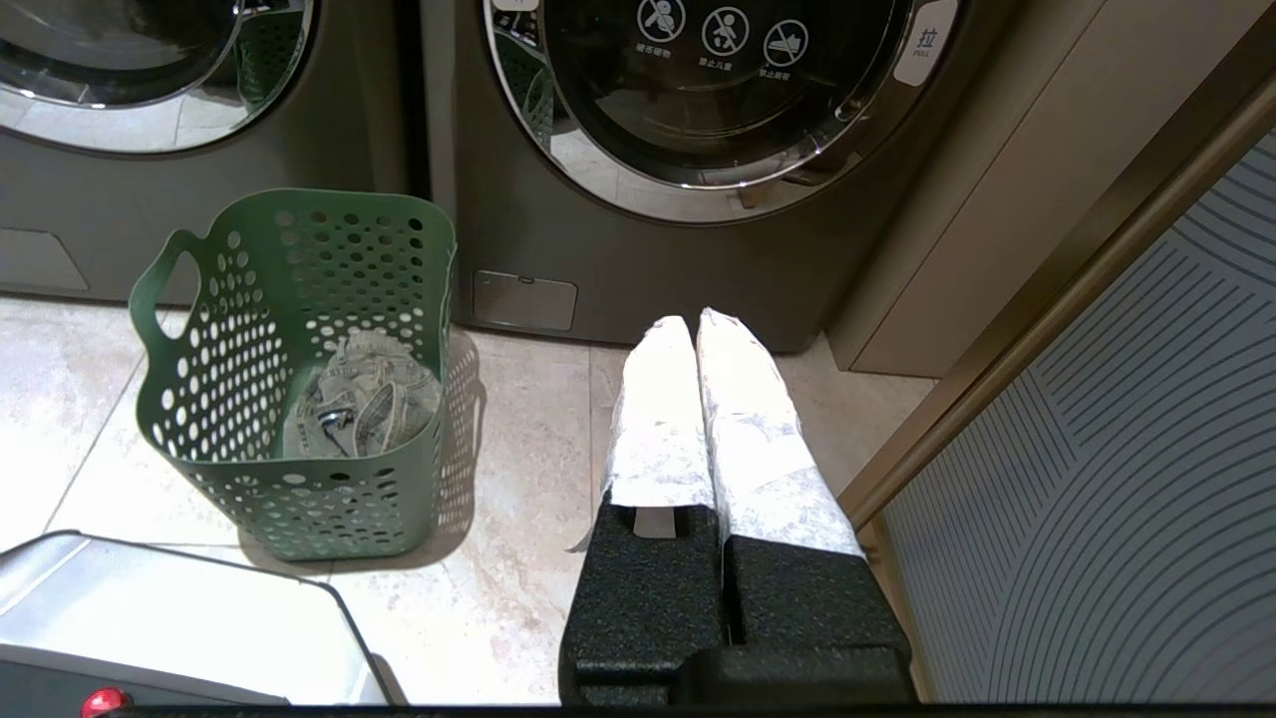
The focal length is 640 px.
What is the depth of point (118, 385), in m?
0.919
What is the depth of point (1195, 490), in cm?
46.7
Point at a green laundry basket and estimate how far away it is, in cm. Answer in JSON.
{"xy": [325, 262], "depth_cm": 86.7}
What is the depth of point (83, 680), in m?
0.485
